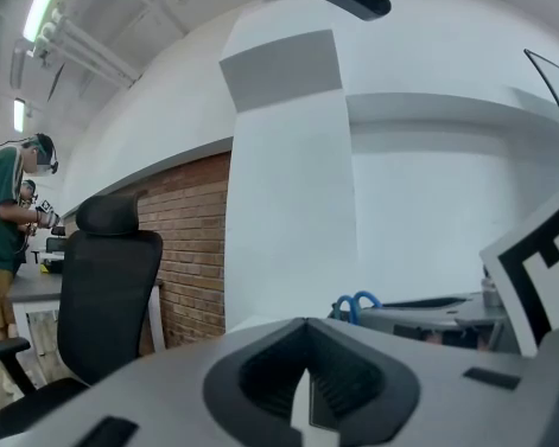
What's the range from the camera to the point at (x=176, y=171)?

Maybe 1.042 m.

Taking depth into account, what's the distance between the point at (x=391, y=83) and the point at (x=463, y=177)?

0.445 m or so.

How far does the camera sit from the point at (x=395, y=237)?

I'd estimate 0.538 m.

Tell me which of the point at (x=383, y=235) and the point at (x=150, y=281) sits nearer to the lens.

Closer: the point at (x=150, y=281)

